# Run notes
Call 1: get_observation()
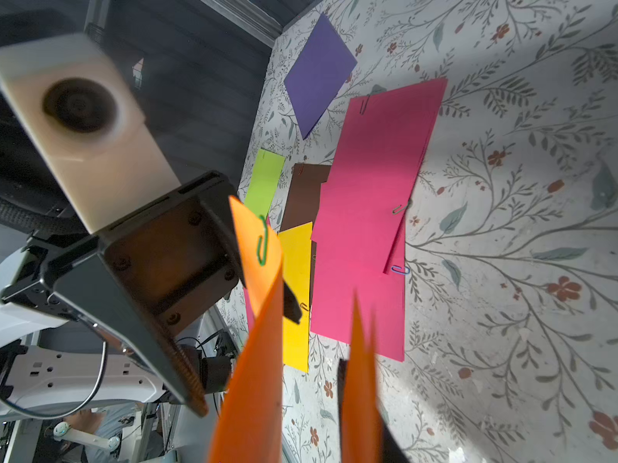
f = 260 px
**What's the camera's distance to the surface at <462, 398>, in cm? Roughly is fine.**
Close to 21 cm.

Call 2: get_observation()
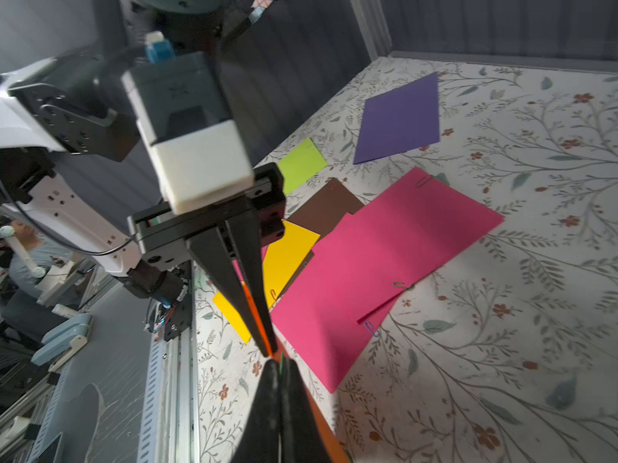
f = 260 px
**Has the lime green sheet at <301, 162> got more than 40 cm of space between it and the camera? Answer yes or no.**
yes

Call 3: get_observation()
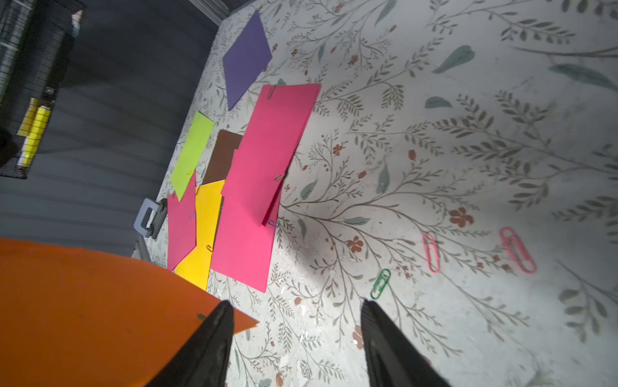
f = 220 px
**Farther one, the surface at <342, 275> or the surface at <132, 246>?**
The surface at <132, 246> is the more distant one.

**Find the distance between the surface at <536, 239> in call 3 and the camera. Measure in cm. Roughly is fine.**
The camera is 14 cm from the surface at <536, 239> in call 3.

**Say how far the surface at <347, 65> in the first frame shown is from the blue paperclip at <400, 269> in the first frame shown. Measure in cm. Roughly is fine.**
About 32 cm, straight-line.

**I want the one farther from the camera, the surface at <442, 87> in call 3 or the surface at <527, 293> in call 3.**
The surface at <442, 87> in call 3 is further away.

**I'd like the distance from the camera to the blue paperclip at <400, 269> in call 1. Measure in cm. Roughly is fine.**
Around 28 cm.

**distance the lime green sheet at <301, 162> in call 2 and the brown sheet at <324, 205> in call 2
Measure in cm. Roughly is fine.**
18 cm or so.

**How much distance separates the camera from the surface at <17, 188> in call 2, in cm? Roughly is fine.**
Around 31 cm.

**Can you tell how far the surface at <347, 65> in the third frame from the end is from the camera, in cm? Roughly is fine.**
Its depth is about 41 cm.

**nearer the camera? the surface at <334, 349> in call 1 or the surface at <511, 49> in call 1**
Looks like the surface at <511, 49> in call 1.

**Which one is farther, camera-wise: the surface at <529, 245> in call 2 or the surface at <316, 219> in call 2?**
I think the surface at <316, 219> in call 2.

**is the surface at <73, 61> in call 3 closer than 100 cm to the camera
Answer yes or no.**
yes

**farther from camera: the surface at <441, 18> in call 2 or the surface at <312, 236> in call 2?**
The more distant is the surface at <441, 18> in call 2.

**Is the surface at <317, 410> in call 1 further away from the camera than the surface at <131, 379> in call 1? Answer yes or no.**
no

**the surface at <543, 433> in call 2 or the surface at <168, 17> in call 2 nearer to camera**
The surface at <168, 17> in call 2, by the look of it.

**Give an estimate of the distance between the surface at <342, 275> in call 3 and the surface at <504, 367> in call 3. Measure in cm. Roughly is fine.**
Best guess: 12 cm.

